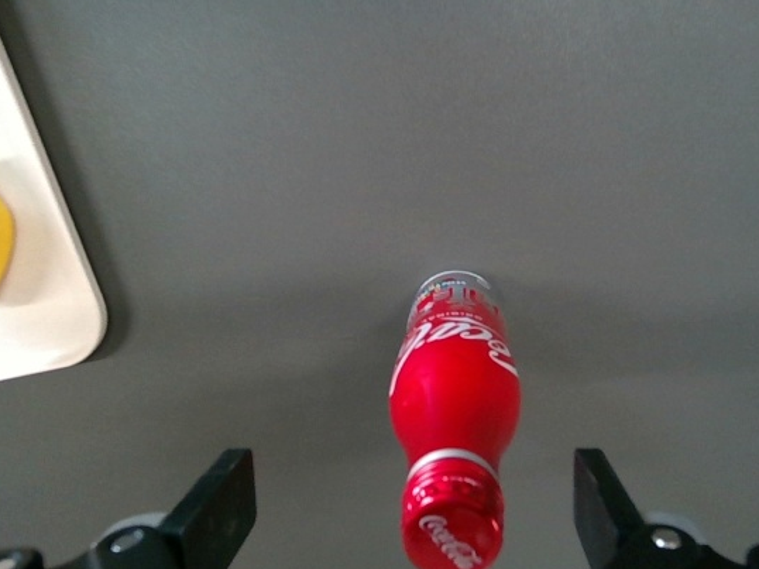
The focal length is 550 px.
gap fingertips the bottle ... 0.02 m
